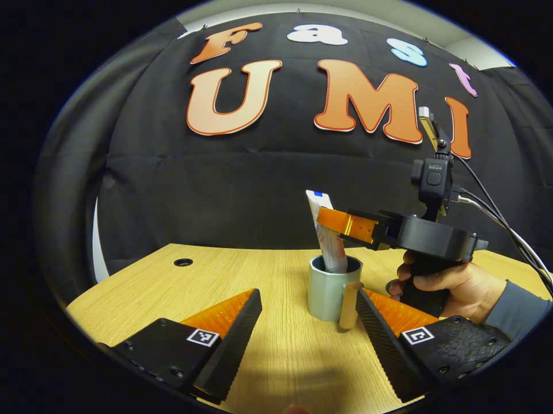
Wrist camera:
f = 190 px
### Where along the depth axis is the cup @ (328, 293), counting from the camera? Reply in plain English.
Its depth is about 227 mm.

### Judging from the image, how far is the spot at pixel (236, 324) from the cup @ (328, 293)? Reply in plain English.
That's roughly 179 mm.

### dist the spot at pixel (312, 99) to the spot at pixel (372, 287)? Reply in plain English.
roughly 574 mm

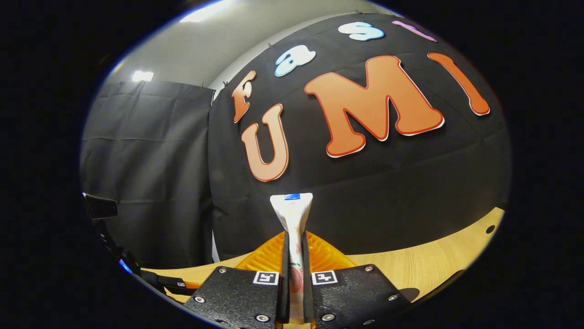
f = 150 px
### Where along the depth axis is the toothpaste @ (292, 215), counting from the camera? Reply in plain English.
Its depth is about 141 mm.

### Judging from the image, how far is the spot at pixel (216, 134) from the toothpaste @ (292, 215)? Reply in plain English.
That's roughly 881 mm.

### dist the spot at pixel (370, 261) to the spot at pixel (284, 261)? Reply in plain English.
roughly 388 mm

